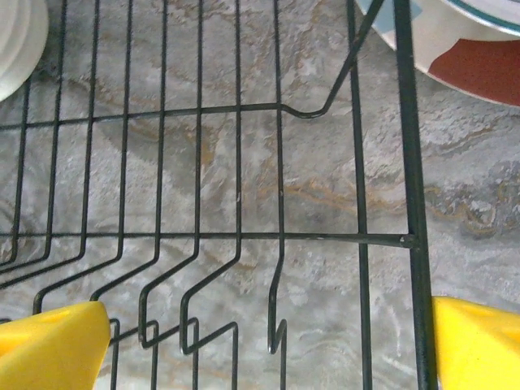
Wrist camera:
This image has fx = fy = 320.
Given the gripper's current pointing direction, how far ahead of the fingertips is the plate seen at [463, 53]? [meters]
Still 0.137 m.

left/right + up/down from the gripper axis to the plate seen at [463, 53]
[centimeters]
The gripper should go 12.1 cm to the right and 6.9 cm up.

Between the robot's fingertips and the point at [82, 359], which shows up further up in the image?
In the image, the robot's fingertips appear further up.

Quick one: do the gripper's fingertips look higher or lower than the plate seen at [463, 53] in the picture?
In the picture, the gripper's fingertips appear lower than the plate seen at [463, 53].

